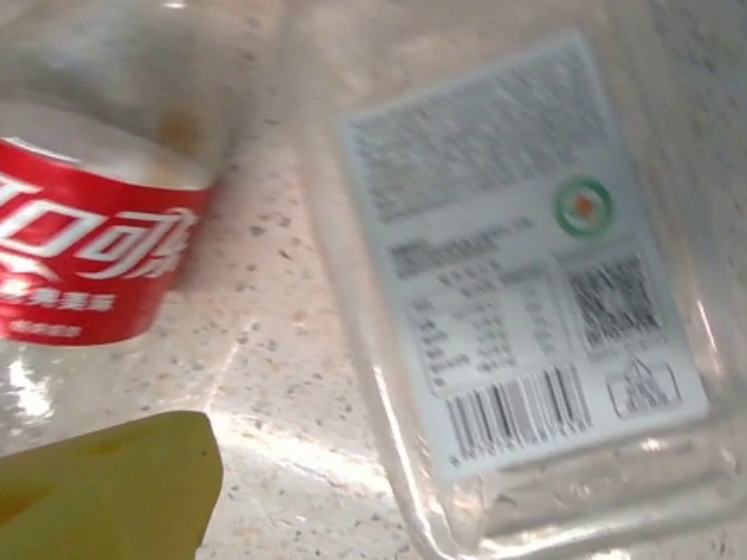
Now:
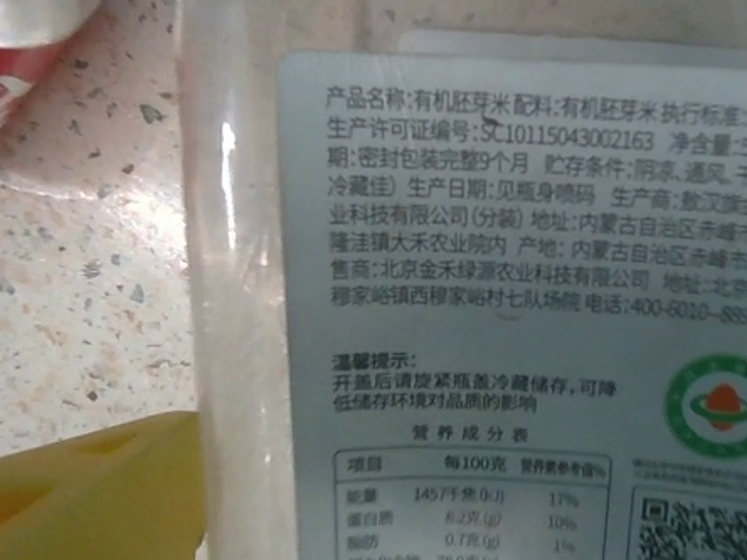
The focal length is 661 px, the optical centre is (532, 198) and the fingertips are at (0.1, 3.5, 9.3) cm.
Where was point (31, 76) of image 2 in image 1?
[195, 211]
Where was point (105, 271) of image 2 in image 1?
[249, 337]
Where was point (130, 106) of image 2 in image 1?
[245, 231]
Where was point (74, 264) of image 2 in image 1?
[232, 338]
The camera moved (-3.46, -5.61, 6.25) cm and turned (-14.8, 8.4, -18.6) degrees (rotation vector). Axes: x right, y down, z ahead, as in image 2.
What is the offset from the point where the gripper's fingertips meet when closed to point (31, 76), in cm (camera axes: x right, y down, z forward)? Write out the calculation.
Match in image 1: (195, 211)
Lens distortion: small
Without the rotation = (195, 211) rotated by (14.8, -8.4, 18.6) degrees = (86, -111)
Shift in y = -111 - 76 = -187 px
Pixels from centre = -111 - 198 = -309 px
Depth = (focal length * move down - pixels from centre * move ahead) / shift = (661 * (-5.61) - (-309) * 6.25) / (-187) = (-3708.21 - (-1931.25)) / (-187) = -1776.96 / (-187) = 9.5 cm
Right of the camera = (x - centre x) * depth / focal length = (31 - 532) * 9.5 / 661 = -7.2 cm
Down from the camera = (y - centre y) * depth / focal length = (76 - 198) * 9.5 / 661 = -1.8 cm
Offset = (right, down, depth) - fingertips = (-7.2, -1.8, 9.5) - (0.1, 3.5, 9.3) = (-7.3, -5.3, 0.2) cm
Would the fingertips close on that exact spot? no
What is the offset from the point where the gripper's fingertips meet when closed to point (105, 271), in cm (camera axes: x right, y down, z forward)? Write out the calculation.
Match in image 1: (249, 337)
Lens distortion: small
Without the rotation = (249, 337) rotated by (14.8, -8.4, 18.6) degrees = (124, 50)
Shift in y = 50 - 271 = -221 px
Pixels from centre = 50 - 198 = -148 px
Depth = (focal length * move down - pixels from centre * move ahead) / shift = (661 * (-5.61) - (-148) * 6.25) / (-221) = (-3708.21 - (-925)) / (-221) = -2783.21 / (-221) = 12.6 cm
Right of the camera ~ -8.3 cm
Down from the camera ~ 1.4 cm
Offset = (right, down, depth) - fingertips = (-8.3, 1.4, 12.6) - (0.1, 3.5, 9.3) = (-8.4, -2.1, 3.3) cm
Would the fingertips close on that exact spot? no
